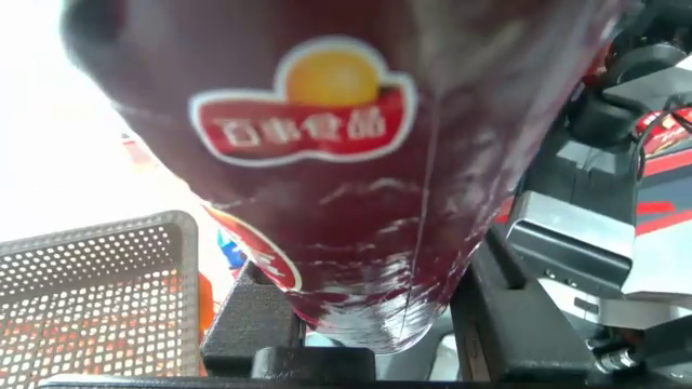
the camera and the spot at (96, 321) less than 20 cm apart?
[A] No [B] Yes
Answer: A
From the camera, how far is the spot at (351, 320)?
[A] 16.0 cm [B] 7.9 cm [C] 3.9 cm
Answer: B
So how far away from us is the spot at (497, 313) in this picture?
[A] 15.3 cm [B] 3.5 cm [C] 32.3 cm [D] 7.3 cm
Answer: D
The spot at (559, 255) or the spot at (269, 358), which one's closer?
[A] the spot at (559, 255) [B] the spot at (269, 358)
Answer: B
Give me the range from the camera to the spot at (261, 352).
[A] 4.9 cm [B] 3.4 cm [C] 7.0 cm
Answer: C
